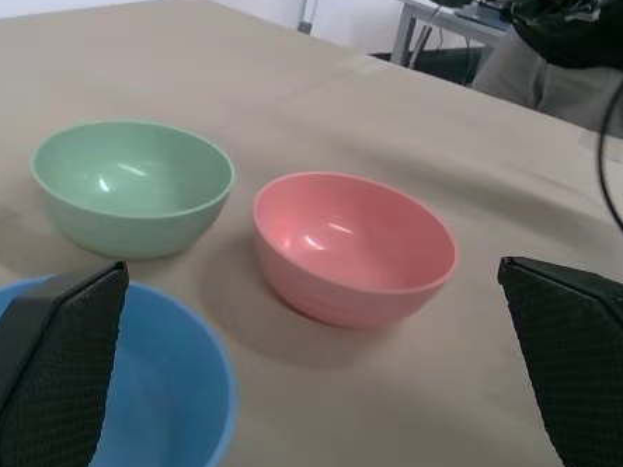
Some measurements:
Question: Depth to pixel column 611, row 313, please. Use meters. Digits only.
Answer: 0.08

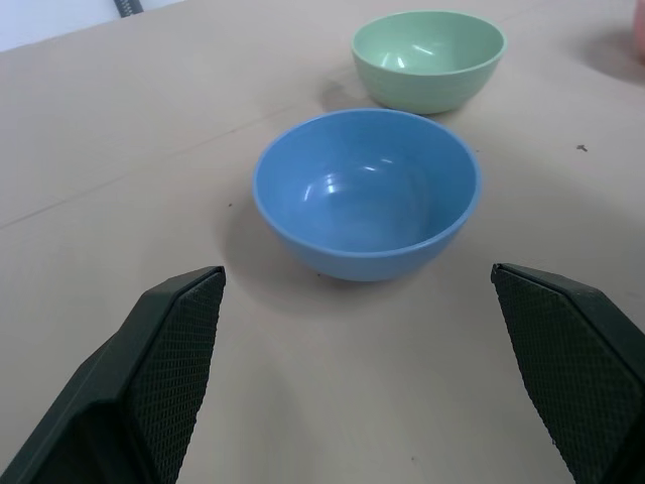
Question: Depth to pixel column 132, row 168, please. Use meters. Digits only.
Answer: 0.34

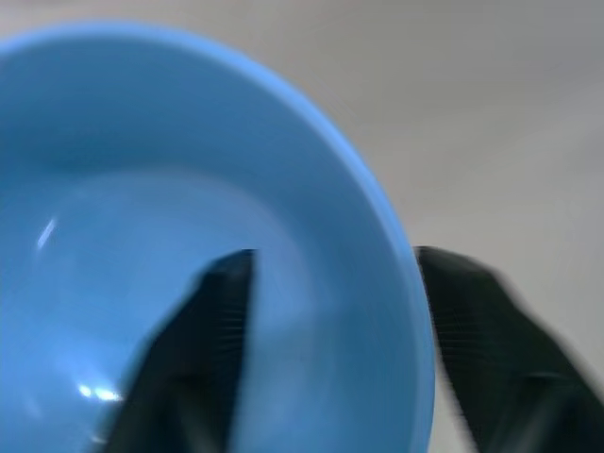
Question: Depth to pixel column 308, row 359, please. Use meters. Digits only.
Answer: 0.11

